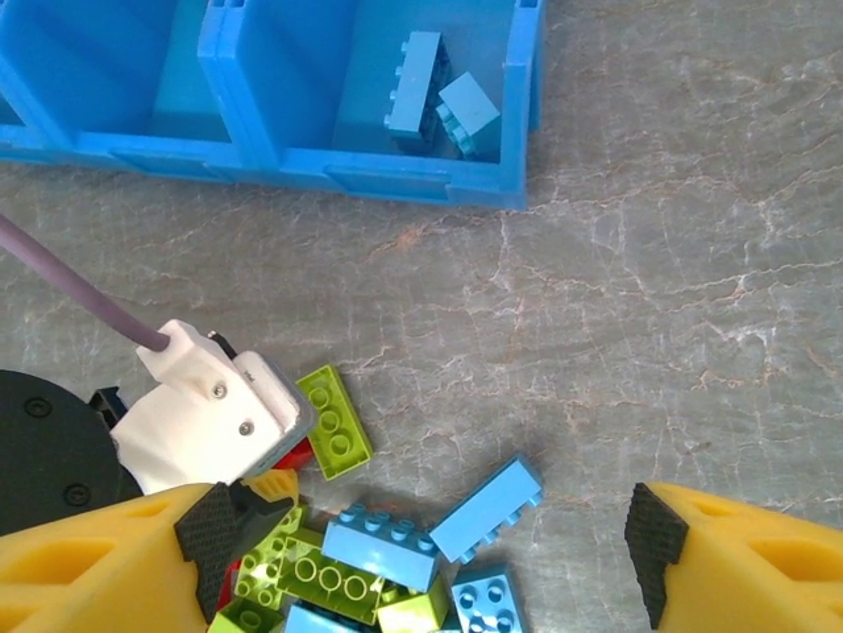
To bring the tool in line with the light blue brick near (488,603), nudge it right.
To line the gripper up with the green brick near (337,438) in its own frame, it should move 6 centimeters left and 14 centimeters down.
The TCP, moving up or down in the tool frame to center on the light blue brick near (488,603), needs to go 19 centimeters down.
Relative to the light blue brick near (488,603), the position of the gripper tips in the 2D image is higher.
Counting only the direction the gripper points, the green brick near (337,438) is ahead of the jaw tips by 18 centimeters.
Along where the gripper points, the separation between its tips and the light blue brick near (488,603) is 11 centimeters.
